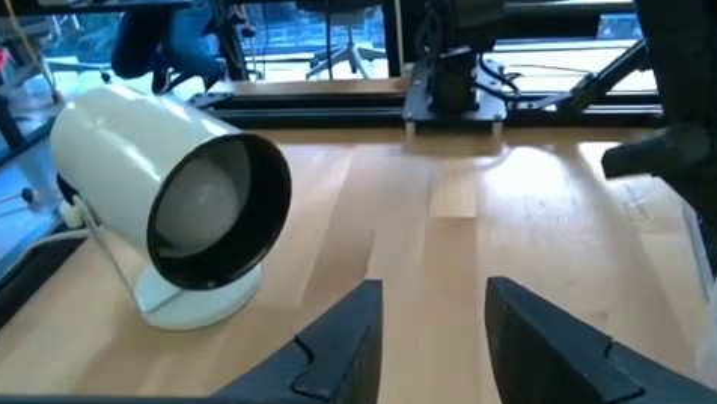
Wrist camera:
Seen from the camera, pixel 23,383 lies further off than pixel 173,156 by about 6.9 cm.
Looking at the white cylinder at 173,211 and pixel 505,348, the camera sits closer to pixel 505,348.
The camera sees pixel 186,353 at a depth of 36.6 cm.
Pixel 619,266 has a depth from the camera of 39.9 cm.
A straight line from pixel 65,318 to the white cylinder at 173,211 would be 16.9 cm long.
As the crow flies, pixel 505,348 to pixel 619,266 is 36.3 cm.
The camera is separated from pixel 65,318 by 40.6 cm.
